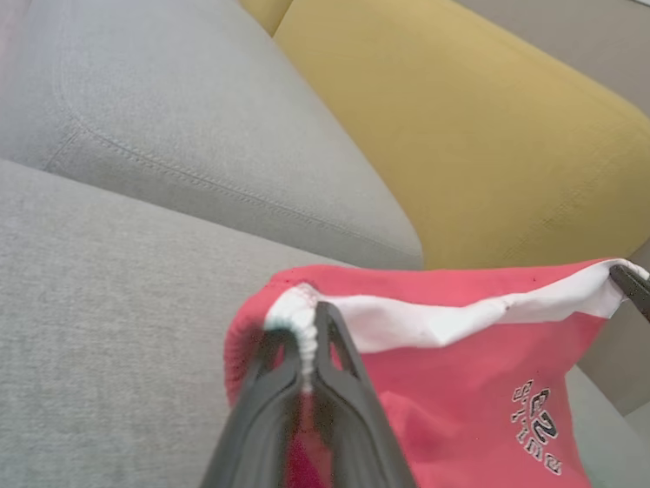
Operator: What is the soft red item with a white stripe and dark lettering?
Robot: It is a piece of fabric that looks like a garment.
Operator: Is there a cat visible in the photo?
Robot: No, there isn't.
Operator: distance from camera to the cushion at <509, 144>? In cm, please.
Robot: About 69.9 cm.
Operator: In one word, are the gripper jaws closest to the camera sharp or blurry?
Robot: Blurry
